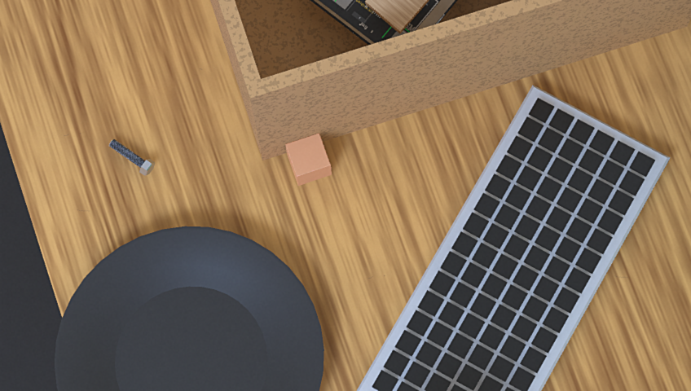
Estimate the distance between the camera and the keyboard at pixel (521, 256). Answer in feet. 5.7 feet
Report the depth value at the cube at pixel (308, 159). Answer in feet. 5.7 feet
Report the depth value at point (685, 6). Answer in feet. 5.7 feet
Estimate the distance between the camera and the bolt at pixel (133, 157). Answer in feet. 5.8 feet
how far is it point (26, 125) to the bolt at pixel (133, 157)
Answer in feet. 0.3 feet
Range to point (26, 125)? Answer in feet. 5.9 feet
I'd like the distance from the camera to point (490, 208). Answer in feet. 5.7 feet
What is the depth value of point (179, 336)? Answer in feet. 5.7 feet
